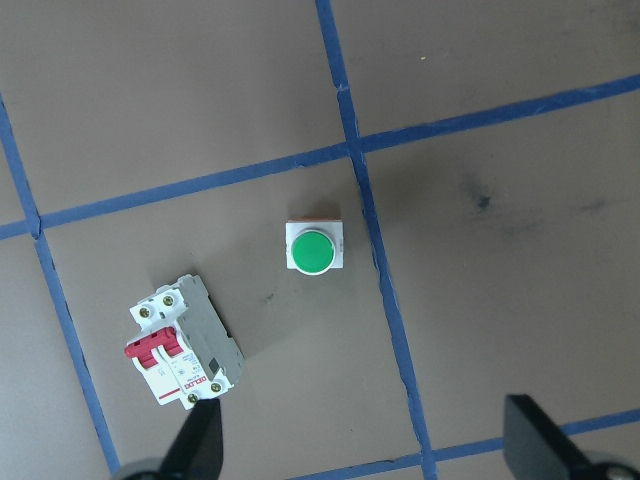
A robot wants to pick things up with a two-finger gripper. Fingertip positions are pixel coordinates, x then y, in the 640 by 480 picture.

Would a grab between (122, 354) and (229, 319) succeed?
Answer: Yes

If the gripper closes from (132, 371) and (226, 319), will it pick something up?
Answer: Yes

